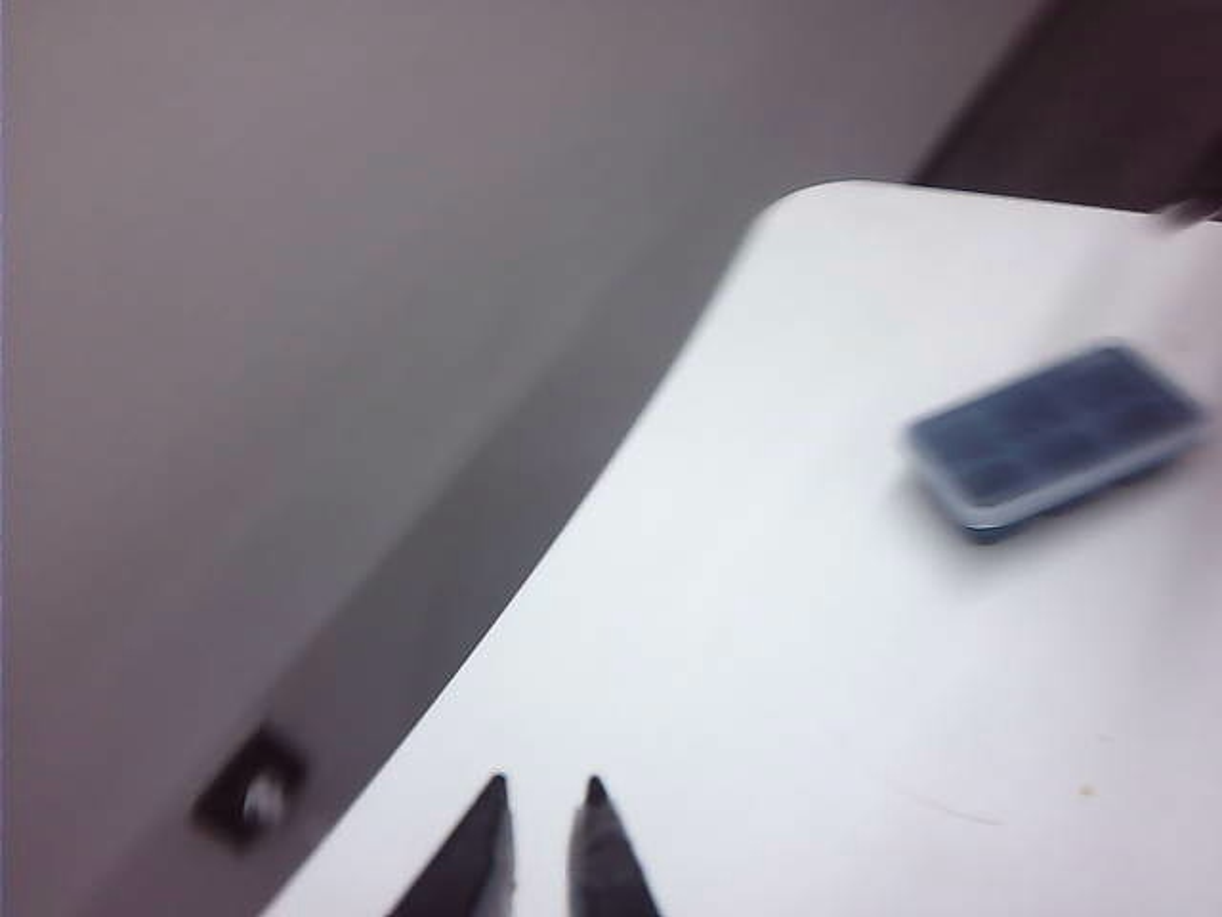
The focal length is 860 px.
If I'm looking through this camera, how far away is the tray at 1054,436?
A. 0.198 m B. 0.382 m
B
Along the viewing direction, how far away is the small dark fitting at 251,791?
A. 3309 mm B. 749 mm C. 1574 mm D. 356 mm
B
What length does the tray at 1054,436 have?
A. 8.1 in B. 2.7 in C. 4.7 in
C
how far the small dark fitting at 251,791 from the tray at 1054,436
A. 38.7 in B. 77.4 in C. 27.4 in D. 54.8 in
C
